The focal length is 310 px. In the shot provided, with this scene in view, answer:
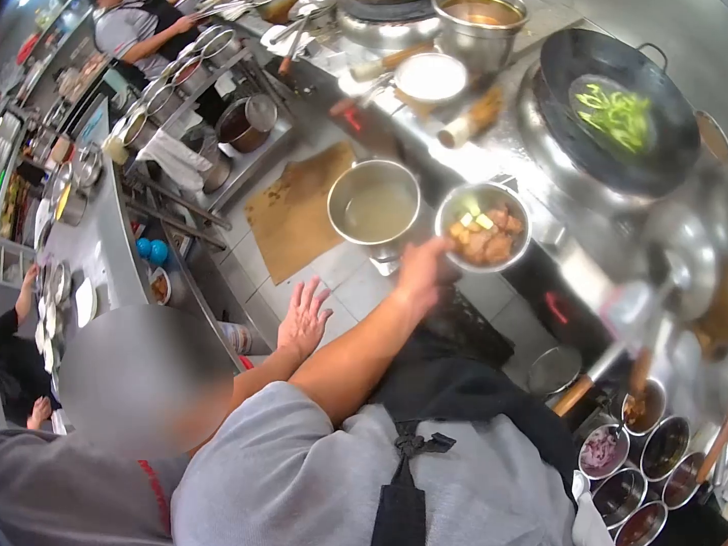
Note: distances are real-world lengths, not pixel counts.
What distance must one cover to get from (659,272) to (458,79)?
2.111 feet

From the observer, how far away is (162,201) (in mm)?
1384

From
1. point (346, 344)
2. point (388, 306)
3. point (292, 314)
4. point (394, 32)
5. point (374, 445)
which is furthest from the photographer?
point (394, 32)

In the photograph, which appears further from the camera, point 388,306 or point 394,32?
point 394,32

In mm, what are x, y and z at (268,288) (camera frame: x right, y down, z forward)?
(-517, 80, 1641)

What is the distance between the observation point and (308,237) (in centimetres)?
154.0

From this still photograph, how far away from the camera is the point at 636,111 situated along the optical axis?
0.478 meters

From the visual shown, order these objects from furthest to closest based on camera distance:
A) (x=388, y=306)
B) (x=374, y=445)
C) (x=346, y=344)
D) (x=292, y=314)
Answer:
(x=292, y=314) > (x=388, y=306) > (x=346, y=344) > (x=374, y=445)

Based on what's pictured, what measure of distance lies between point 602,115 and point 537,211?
31.2 cm

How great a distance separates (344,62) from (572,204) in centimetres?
73.6

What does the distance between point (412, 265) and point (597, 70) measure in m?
0.752

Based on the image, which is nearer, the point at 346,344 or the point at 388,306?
the point at 346,344

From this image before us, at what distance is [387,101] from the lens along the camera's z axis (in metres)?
0.724

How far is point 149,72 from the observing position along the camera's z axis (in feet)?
3.412

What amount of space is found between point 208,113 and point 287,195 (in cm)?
84.0

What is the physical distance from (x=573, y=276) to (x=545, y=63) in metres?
0.464

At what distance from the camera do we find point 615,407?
519 mm

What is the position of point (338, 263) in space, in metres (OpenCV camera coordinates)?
(-0.124, -0.047, 1.496)

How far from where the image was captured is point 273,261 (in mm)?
1646

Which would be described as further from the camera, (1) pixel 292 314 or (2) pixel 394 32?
(2) pixel 394 32

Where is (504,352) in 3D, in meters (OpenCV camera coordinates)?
(0.630, 0.362, 1.283)

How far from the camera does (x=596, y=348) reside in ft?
2.161

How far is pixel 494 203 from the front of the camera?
1.684ft
